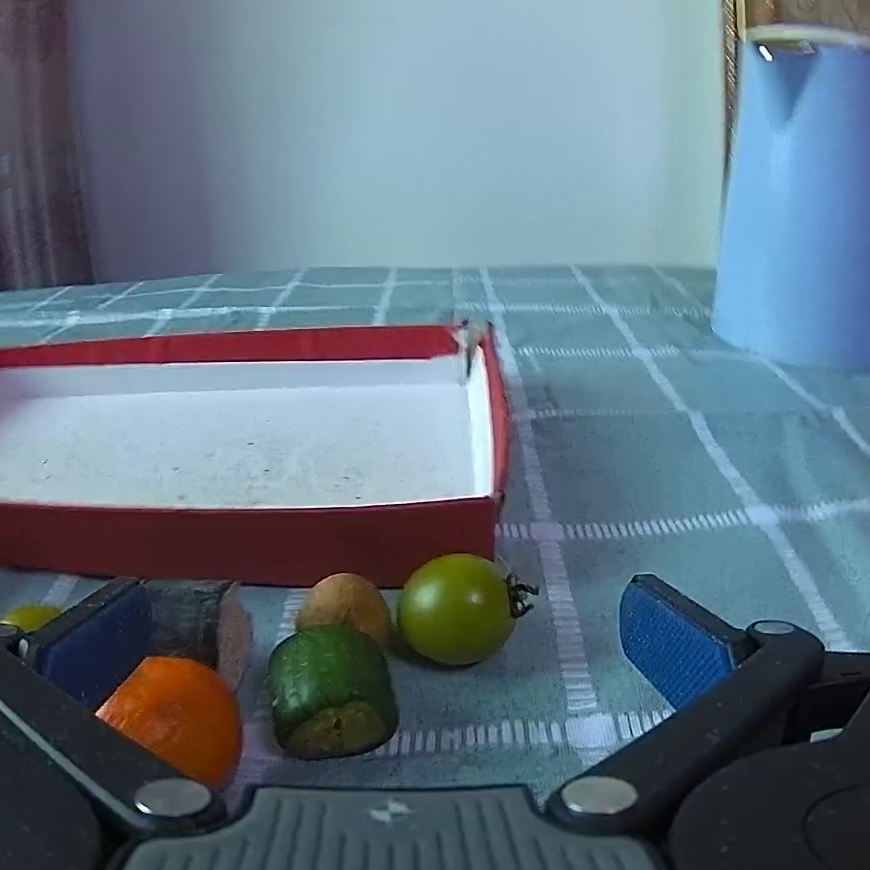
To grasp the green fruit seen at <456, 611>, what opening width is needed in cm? About 3.3 centimetres.
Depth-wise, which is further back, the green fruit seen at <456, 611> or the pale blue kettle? The pale blue kettle.
